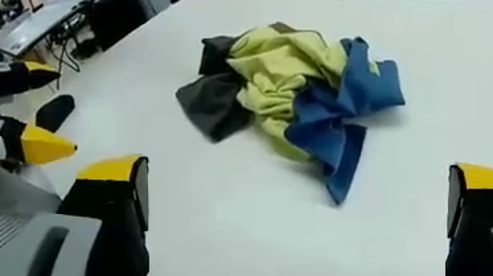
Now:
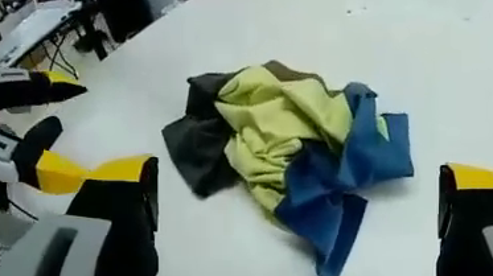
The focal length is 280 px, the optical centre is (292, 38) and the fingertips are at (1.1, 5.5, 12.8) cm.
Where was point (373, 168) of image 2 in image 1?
[369, 97]
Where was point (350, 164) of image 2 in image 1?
[348, 91]
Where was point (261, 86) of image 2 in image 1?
[267, 40]
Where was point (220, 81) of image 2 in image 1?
[230, 41]
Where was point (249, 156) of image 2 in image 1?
[259, 95]
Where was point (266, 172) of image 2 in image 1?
[276, 104]
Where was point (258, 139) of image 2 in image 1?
[267, 81]
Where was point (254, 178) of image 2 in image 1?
[265, 111]
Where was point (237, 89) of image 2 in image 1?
[246, 44]
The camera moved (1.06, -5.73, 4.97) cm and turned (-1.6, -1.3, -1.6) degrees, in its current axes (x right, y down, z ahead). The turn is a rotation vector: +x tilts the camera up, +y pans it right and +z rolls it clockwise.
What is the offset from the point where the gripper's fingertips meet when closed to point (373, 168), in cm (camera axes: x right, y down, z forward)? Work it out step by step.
Match in image 1: (369, 97)
Lens distortion: too large to triangulate
Depth ≈ 20.7 cm
Right of the camera ≈ 6.8 cm
Down from the camera ≈ 10.8 cm
From the fingertips = (right, down, depth) - fingertips = (6.8, 10.8, 20.7) - (1.1, 5.5, 12.8) = (5.7, 5.3, 7.9) cm
Between the fingers? no
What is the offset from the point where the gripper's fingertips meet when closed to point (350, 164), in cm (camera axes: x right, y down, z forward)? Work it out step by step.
Match in image 1: (348, 91)
Lens distortion: too large to triangulate
Depth ≈ 20.6 cm
Right of the camera ≈ 4.7 cm
Down from the camera ≈ 10.2 cm
From the fingertips = (right, down, depth) - fingertips = (4.7, 10.2, 20.6) - (1.1, 5.5, 12.8) = (3.6, 4.7, 7.8) cm
Between the fingers? no
